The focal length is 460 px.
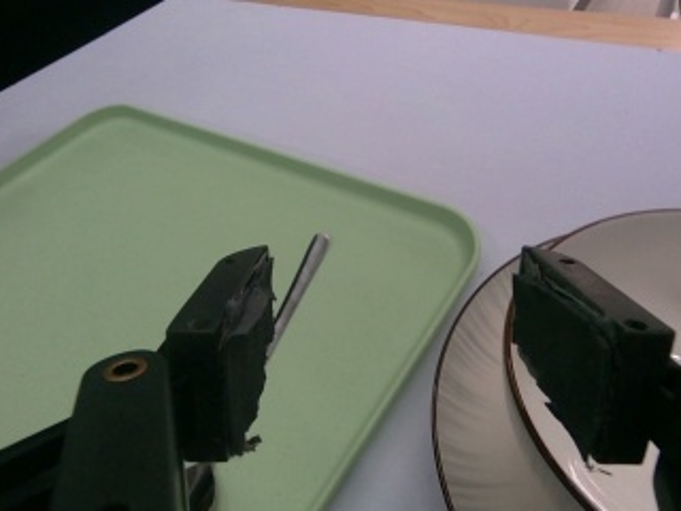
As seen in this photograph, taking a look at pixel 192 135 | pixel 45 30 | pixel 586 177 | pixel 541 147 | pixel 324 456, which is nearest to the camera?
pixel 324 456

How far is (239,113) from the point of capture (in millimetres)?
397

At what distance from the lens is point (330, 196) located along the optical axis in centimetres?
30.1

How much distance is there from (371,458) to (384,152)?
0.207 m

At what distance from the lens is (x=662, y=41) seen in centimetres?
38.1

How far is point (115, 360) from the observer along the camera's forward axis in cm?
7.1

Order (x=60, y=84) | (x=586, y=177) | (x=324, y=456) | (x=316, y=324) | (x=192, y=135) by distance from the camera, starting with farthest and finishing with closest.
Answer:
(x=60, y=84) > (x=192, y=135) > (x=586, y=177) > (x=316, y=324) > (x=324, y=456)

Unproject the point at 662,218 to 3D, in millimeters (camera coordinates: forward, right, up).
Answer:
(201, 144, 17)

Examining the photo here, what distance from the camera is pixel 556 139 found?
300mm

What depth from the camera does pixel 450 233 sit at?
0.259m

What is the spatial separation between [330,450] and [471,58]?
33.3cm

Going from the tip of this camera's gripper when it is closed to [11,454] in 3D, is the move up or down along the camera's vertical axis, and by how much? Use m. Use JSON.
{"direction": "down", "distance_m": 0.021}

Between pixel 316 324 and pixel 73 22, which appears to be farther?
pixel 73 22

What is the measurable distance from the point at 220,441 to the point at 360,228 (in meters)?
0.212

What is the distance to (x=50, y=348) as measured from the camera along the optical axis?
0.868 ft

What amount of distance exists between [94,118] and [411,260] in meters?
0.337

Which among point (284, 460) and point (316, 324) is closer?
point (284, 460)

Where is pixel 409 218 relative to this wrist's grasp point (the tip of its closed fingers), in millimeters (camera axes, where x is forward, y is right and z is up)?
(162, 29, 29)

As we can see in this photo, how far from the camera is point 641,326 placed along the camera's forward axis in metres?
0.069

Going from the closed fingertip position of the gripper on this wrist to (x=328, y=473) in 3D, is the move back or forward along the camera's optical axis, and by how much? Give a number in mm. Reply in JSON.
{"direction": "forward", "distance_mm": 80}

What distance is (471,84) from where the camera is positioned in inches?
14.19

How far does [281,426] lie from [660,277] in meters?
0.181

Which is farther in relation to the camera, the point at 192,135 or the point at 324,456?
the point at 192,135

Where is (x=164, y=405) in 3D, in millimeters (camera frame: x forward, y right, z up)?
(61, -23, -20)

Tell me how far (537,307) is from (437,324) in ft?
0.426

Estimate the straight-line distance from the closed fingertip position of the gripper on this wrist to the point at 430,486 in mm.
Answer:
113

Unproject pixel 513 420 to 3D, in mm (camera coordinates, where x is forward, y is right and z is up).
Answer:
(169, 64, -61)
